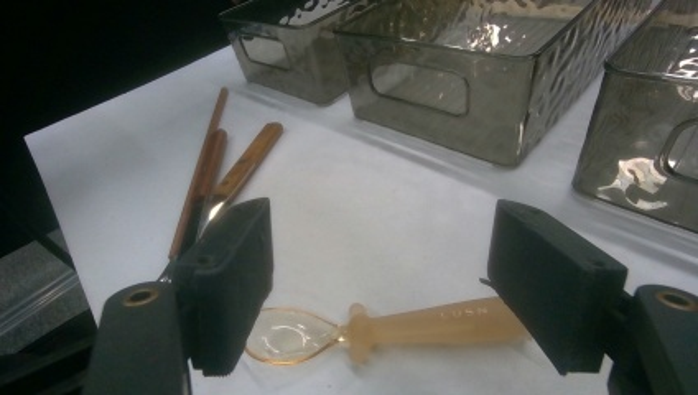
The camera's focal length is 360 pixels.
**Question:** What's the as-the-crow-flies distance from the white desk at (371,206) to the wooden-handled knife at (242,165) (cm)?
**Answer:** Looks like 11.2 cm.

**Question:** Who's farther from the camera here, the wooden-handled knife at (242,165) or the white desk at (371,206)?
**Answer:** It would be the wooden-handled knife.

**Question:** The amber spoon at (387,329) and the surface at (476,193): which of them is farther from the lens?
**Answer:** It's the surface at (476,193).

**Question:** Please give distance of the surface at (99,213) from the amber spoon at (387,329). Measure in cm.
**Answer:** Straight line: 26.1 cm.

**Question:** Could you estimate how far the surface at (193,198) is from the camera (cm)?
**Answer:** Around 27.0 cm.

